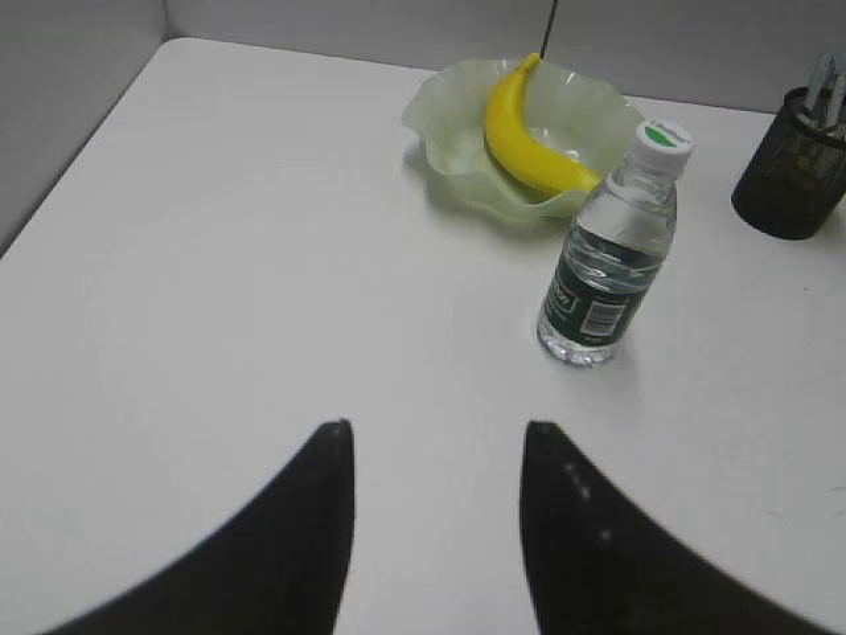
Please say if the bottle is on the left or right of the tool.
right
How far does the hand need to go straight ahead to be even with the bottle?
257mm
